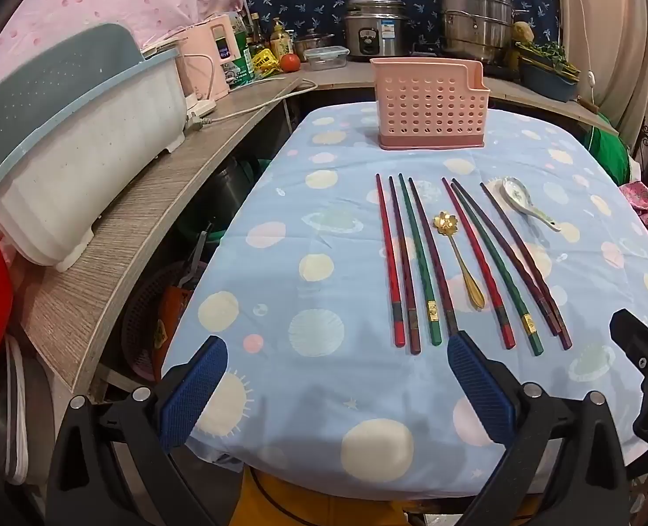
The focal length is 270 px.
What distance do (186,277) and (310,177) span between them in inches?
15.18

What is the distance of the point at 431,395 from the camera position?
17.5cm

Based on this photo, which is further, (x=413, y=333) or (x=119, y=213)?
(x=119, y=213)

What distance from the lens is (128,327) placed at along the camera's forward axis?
0.483 meters

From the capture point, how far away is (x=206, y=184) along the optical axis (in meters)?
0.562

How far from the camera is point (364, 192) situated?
1.100ft

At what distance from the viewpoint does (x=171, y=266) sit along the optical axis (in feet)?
1.870

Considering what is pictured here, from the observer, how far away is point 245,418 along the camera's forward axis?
18.5 centimetres

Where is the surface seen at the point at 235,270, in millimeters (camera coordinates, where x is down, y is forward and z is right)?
(8, 287, -98)

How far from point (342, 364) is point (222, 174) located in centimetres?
52.3

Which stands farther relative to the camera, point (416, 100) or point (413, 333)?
point (416, 100)

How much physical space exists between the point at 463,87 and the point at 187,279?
656 millimetres

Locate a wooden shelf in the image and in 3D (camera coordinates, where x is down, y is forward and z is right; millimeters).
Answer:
(128, 235), at (-31, 258, -232)

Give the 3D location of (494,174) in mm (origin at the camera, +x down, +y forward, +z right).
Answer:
(-128, 320, 247)

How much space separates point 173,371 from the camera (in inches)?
3.14

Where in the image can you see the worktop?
(291, 278)

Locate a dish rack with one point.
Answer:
(80, 147)

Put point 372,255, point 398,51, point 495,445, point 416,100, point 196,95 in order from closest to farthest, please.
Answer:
point 495,445, point 372,255, point 416,100, point 196,95, point 398,51

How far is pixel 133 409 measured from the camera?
2.26 inches

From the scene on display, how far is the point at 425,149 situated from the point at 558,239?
9.80 inches
